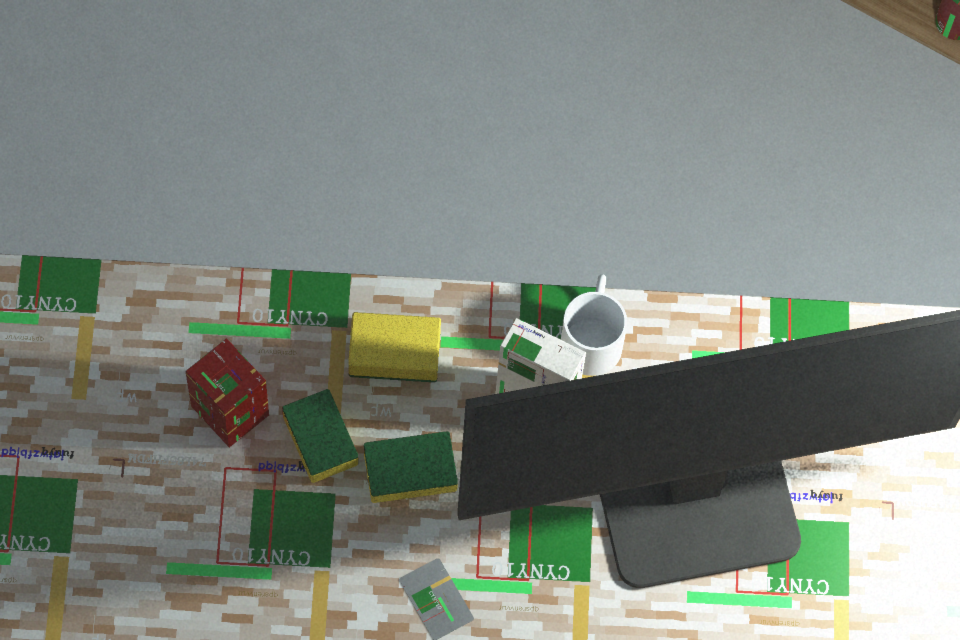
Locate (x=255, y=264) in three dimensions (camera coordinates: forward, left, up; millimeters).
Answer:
(4463, 339, 84)

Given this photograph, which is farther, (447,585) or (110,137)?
(110,137)

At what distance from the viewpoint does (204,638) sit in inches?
134.06

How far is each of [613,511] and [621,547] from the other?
0.045 m

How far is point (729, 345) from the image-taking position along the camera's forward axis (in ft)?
11.700

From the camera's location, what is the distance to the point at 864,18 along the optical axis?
4.658 m

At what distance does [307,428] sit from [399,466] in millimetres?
118

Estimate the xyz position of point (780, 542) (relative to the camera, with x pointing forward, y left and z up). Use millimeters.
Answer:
(3461, -352, -261)

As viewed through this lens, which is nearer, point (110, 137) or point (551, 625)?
point (551, 625)

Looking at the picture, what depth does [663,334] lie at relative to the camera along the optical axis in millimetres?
3569

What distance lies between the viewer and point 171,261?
4460mm

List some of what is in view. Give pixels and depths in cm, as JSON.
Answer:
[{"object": "sponge", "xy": [320, 435], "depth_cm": 347.1}, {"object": "monitor", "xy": [707, 440], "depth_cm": 325.5}]

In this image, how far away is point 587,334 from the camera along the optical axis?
3562 mm

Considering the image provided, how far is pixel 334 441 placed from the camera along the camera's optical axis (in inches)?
136.55

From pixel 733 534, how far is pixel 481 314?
40.7 cm

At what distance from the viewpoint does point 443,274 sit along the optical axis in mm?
4466

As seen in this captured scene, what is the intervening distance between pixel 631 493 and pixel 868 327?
0.522 metres
